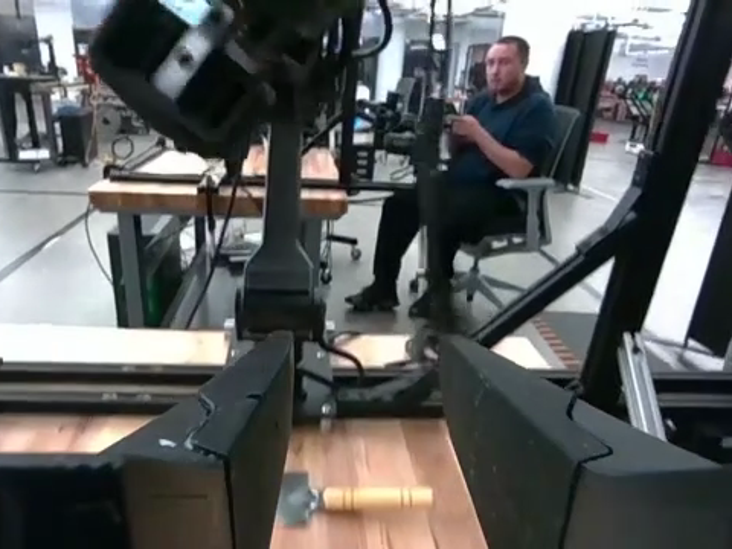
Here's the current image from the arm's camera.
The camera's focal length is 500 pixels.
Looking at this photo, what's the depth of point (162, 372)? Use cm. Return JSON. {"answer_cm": 55.4}
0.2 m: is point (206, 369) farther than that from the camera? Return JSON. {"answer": true}
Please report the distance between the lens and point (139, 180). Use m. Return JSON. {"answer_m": 1.545}
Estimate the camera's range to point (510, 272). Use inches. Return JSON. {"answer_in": 129.2}
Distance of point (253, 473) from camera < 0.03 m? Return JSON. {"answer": false}
